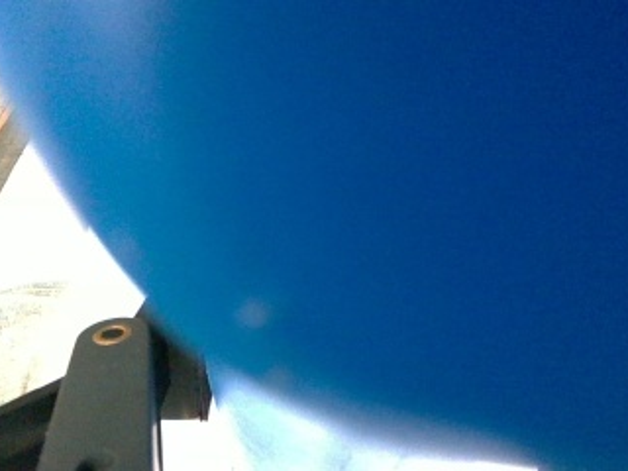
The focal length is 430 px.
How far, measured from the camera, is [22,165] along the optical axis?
48.19 inches

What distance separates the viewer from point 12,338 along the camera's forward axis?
30.5cm

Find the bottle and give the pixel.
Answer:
(420, 197)

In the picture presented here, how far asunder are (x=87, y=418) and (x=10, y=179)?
1.432 metres

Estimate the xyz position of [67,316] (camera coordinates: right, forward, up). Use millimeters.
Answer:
(-193, 321, -64)

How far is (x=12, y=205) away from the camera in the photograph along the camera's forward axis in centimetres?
112.9

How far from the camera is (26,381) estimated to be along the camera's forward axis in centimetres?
29.5

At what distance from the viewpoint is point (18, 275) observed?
986 mm

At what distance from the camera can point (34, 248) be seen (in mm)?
1040

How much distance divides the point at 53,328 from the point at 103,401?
0.307 meters

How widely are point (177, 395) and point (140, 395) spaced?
0.020 meters

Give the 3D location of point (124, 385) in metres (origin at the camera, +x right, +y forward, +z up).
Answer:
(-0.030, 0.065, -0.023)

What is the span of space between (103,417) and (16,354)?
1.028ft

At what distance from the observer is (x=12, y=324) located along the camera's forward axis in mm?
312

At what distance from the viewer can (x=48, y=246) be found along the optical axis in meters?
1.043
